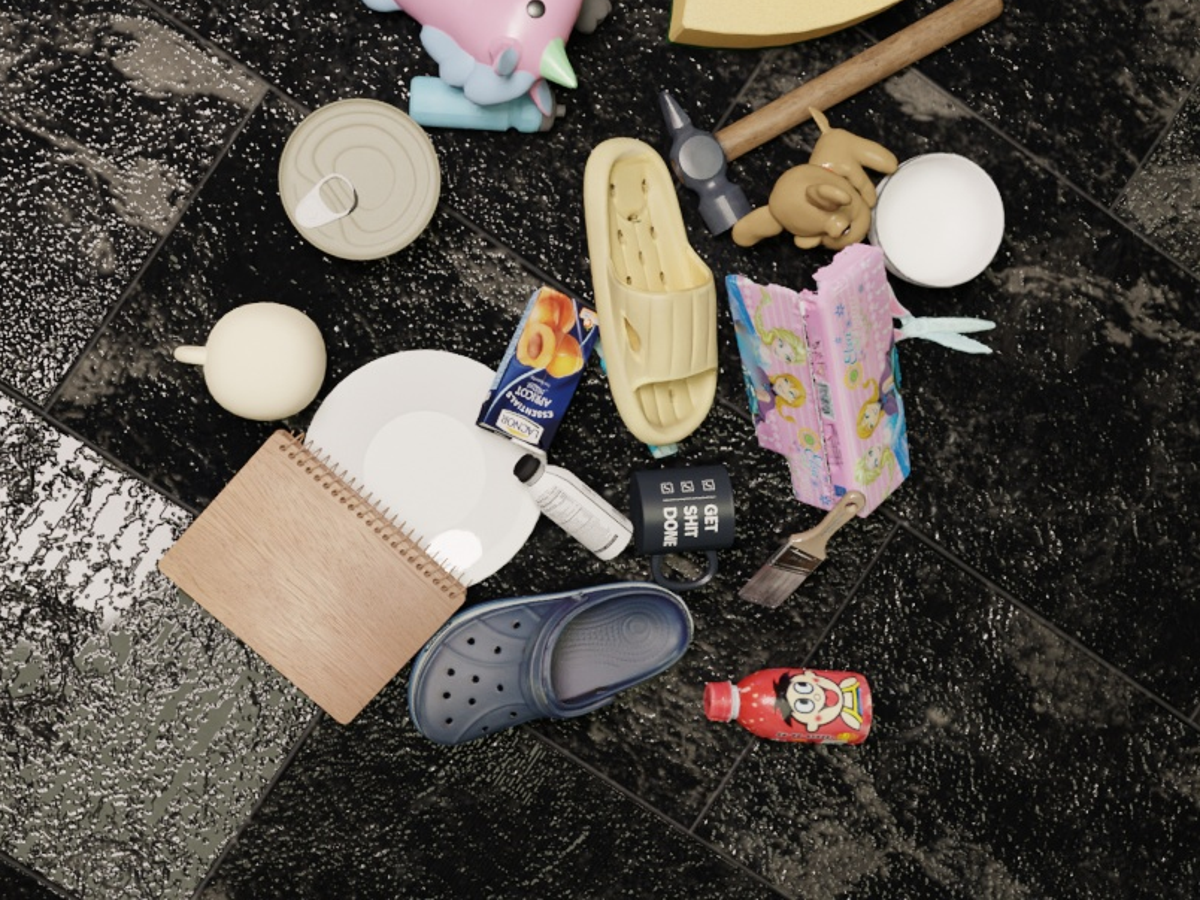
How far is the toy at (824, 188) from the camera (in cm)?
112.2
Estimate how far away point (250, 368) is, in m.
1.062
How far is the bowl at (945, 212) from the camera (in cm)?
117.5
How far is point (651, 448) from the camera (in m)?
1.176
